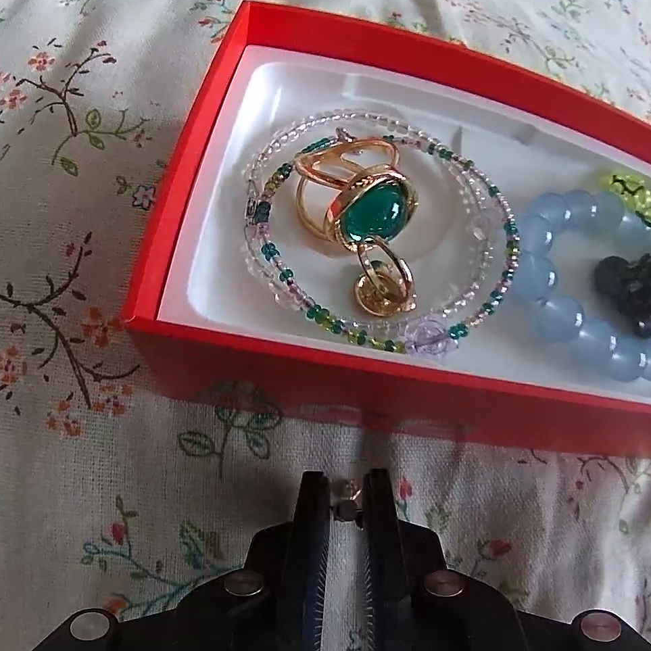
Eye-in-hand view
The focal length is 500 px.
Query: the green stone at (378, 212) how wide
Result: 1.6cm
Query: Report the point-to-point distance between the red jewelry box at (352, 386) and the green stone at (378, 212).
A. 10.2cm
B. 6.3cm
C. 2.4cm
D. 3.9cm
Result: D
